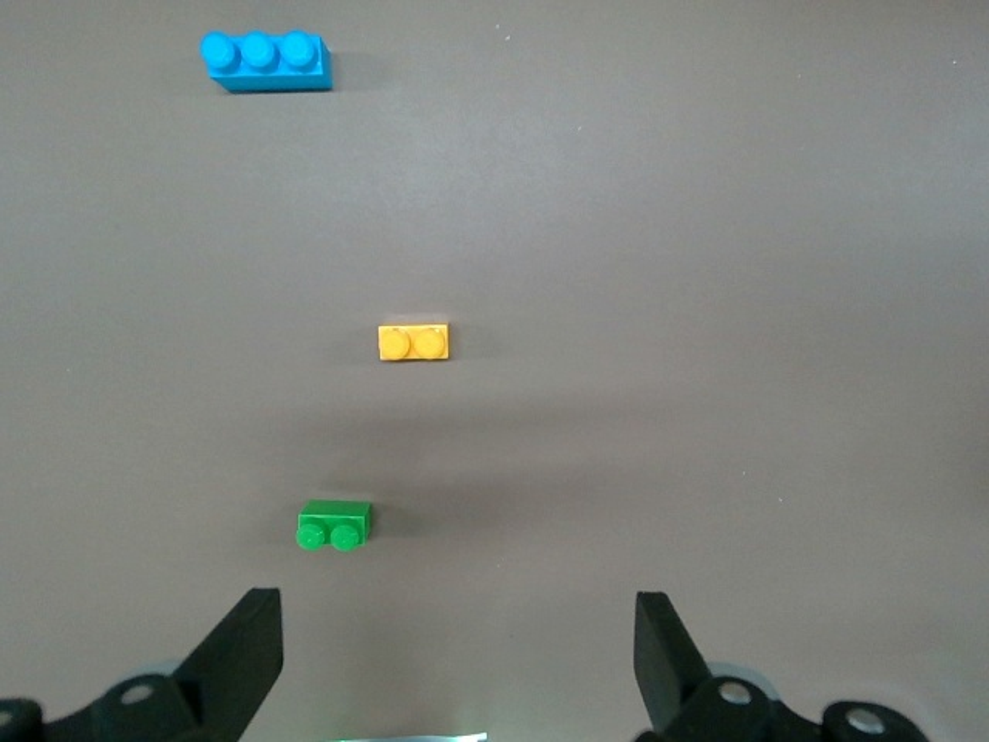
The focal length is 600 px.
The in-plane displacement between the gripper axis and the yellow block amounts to 80 millimetres left and 62 millimetres up.
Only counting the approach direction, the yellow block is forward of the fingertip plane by 380 millimetres.
